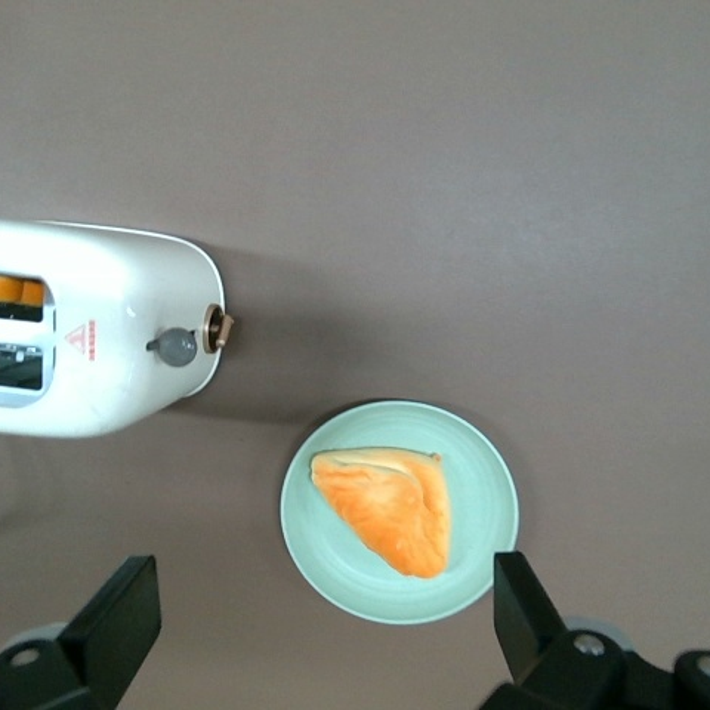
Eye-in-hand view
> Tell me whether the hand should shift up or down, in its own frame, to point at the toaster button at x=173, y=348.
Up
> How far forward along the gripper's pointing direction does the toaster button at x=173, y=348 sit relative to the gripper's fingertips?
19.5 centimetres
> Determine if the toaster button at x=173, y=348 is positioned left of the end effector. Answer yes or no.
Yes
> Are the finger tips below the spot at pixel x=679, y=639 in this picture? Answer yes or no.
No
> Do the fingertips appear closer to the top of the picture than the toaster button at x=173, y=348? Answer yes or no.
No
